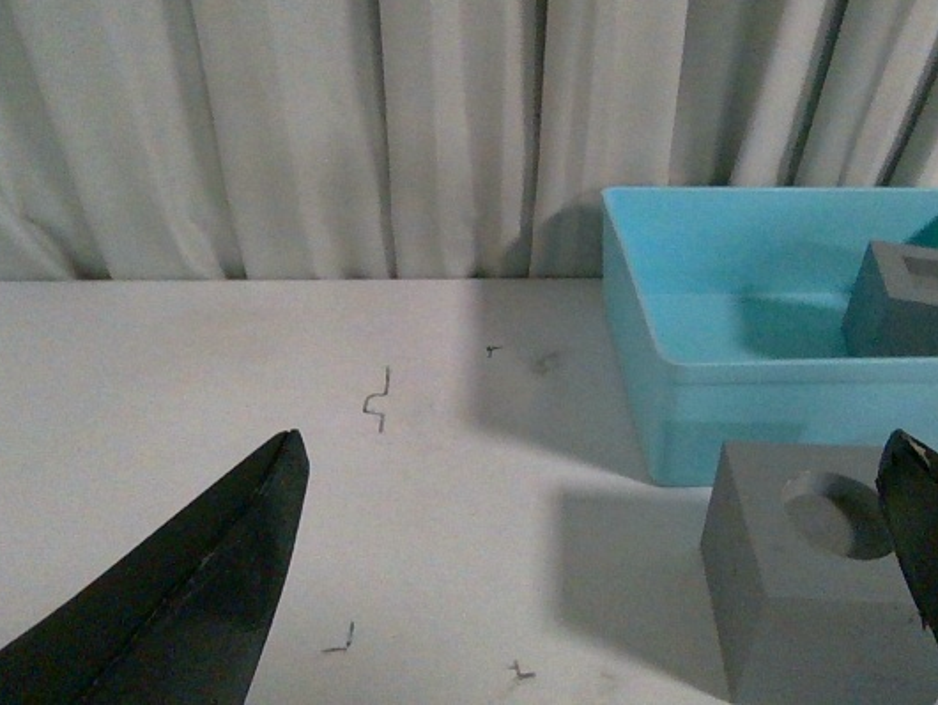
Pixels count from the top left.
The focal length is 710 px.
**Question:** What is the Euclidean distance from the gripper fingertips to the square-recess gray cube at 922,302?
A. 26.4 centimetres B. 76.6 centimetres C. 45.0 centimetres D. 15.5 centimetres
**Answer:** C

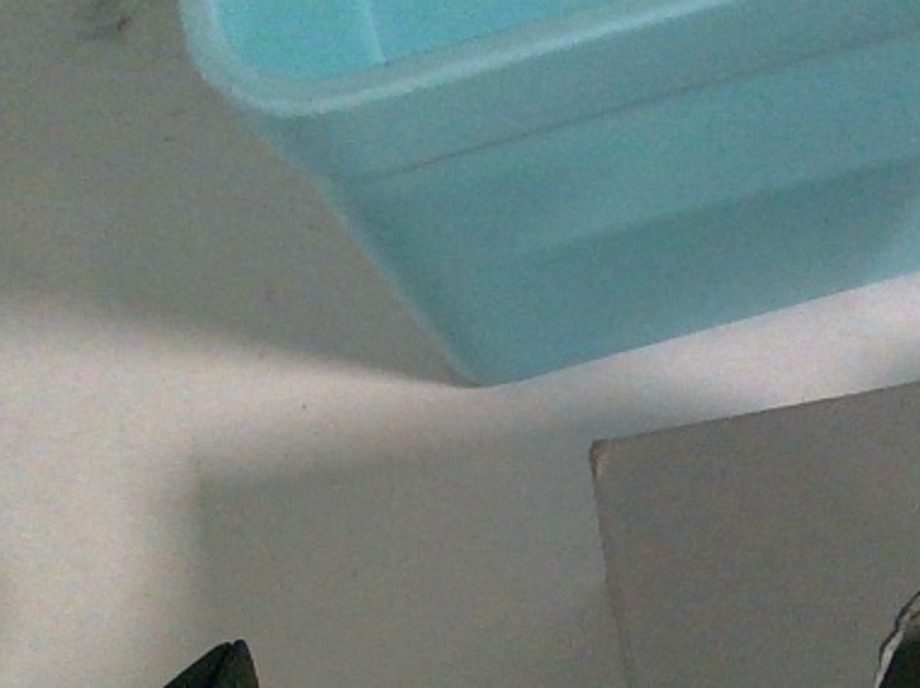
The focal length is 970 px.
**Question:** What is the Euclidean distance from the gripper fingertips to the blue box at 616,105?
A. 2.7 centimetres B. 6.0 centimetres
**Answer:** B

